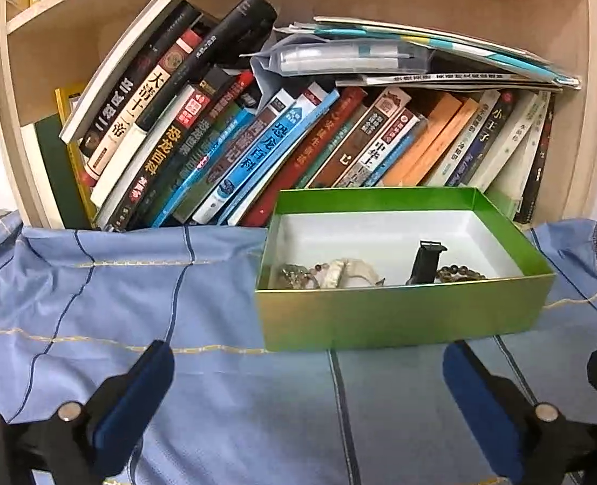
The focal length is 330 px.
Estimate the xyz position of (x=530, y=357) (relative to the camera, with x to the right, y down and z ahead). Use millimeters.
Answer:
(224, 110, 249)

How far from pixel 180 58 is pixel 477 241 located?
0.459 metres

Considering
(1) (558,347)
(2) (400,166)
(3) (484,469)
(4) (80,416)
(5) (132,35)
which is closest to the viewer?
(4) (80,416)

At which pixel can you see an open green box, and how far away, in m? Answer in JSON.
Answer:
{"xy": [402, 318], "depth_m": 0.265}

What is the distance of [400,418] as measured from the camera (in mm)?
224

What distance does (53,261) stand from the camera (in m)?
0.409

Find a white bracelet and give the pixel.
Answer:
(351, 272)

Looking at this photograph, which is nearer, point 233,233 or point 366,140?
point 366,140

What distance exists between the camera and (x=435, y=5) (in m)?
0.427

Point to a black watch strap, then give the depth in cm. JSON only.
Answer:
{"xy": [426, 264], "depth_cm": 30.0}

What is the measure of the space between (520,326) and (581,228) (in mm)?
195

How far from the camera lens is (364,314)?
263mm

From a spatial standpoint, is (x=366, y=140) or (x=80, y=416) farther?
(x=366, y=140)

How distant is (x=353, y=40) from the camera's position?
0.296m

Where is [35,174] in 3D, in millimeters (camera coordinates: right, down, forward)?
(-385, -100, 364)

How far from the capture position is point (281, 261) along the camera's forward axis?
39.4cm

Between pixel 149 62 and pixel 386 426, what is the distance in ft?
1.533

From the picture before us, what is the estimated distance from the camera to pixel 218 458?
20.3 cm

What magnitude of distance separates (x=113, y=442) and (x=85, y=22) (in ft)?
2.020

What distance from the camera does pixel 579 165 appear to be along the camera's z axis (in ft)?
1.040
